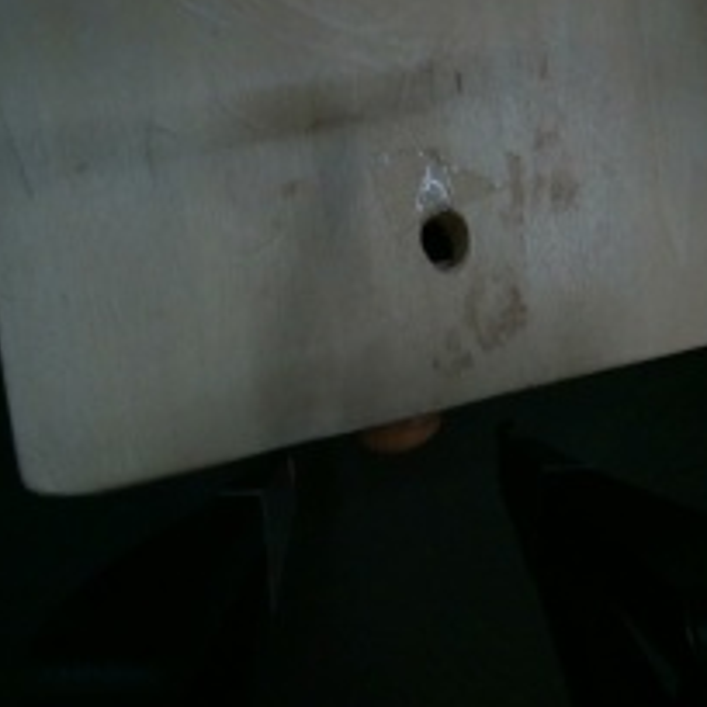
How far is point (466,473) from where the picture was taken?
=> 0.235 metres
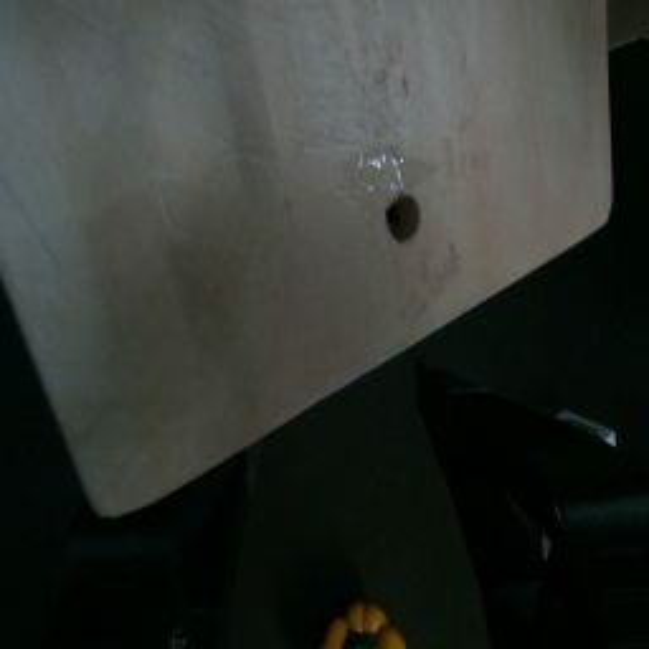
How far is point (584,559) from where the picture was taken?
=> 0.072 metres
